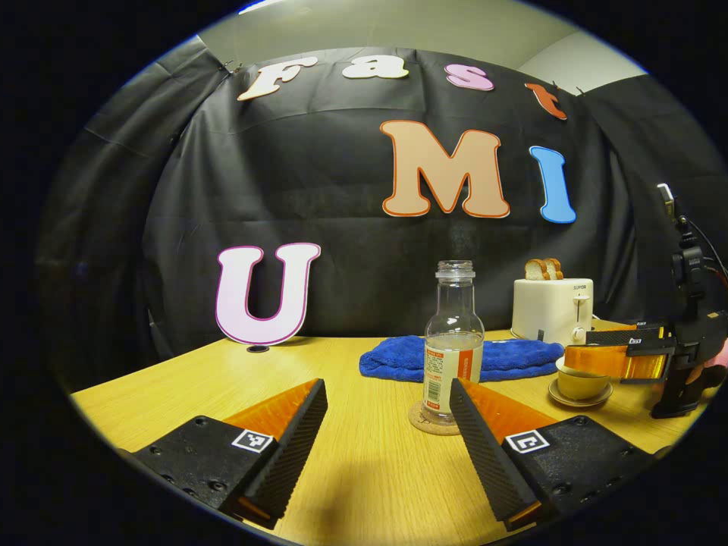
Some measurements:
[INFO] farther one between the spot at pixel 378,238 and the round coaster near 427,425: The spot at pixel 378,238
[INFO] viewer distance to the spot at pixel 560,411: 15.9 cm
[INFO] estimated 3D distance, the spot at pixel 378,238 to the spot at pixel 329,404: 43.4 cm
